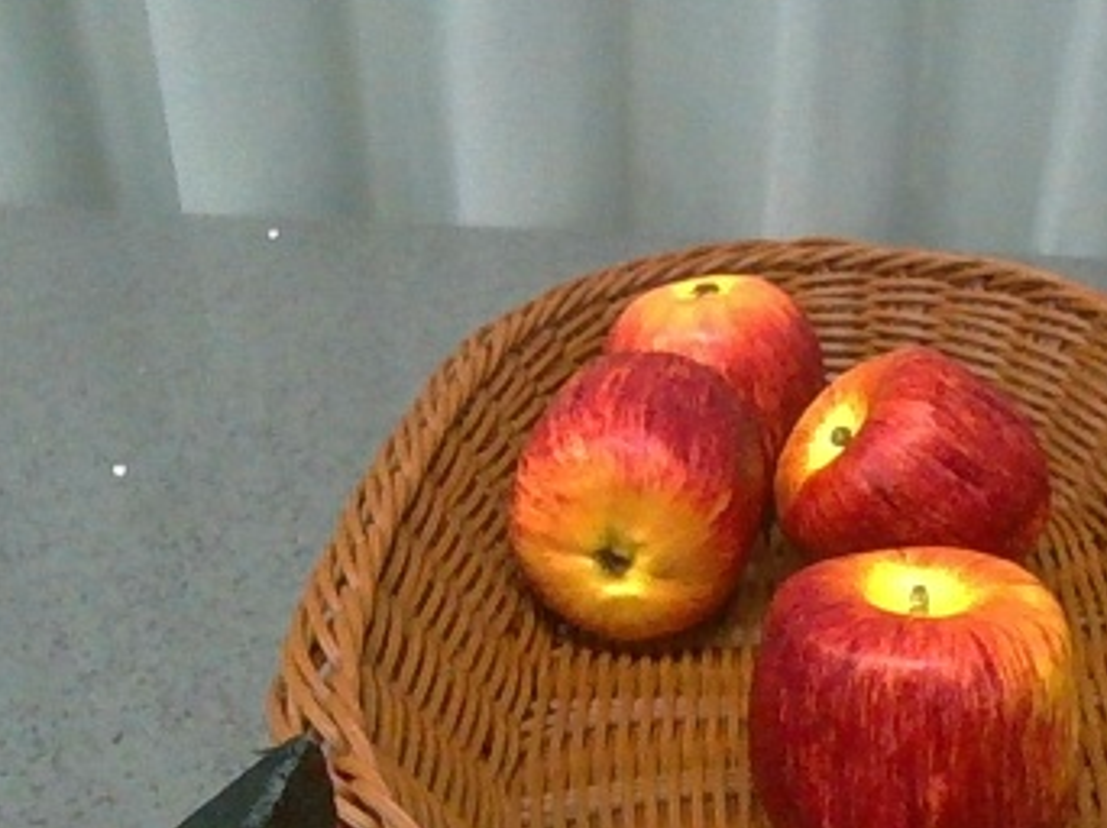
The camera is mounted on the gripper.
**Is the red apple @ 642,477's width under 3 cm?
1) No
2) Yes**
1)

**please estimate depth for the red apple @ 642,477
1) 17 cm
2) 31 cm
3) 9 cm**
2)

